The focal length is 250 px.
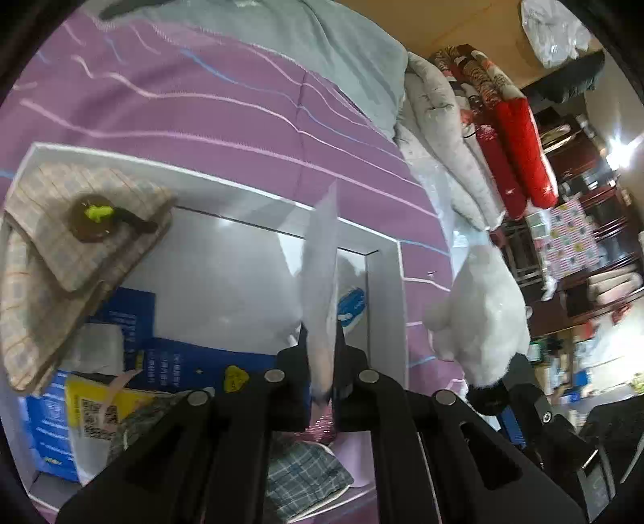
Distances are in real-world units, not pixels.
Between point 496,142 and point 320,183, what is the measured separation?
0.55 metres

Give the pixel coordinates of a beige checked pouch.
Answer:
[60, 241]

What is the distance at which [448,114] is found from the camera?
0.42 m

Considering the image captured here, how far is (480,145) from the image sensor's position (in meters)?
0.45

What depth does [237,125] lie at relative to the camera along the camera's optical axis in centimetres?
16.0

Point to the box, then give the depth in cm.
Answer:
[387, 290], 20.5 cm

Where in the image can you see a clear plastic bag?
(322, 258)

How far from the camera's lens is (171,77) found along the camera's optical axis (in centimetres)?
12.6

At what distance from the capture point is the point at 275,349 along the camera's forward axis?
158 mm

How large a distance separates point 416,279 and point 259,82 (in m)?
0.25

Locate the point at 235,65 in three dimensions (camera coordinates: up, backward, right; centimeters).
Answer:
(18.4, -16.4, -7.7)

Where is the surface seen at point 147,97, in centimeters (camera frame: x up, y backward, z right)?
(12.3, -11.7, -12.7)

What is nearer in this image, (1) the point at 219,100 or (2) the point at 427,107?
(1) the point at 219,100

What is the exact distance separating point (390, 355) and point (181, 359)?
0.15 meters

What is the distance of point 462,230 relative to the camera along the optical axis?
28.44 inches

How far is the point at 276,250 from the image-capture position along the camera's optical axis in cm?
18.0

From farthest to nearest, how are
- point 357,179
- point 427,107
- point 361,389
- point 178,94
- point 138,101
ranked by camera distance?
point 427,107, point 357,179, point 178,94, point 138,101, point 361,389

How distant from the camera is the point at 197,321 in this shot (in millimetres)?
134

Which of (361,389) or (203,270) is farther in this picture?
(203,270)

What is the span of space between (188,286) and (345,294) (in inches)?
4.81
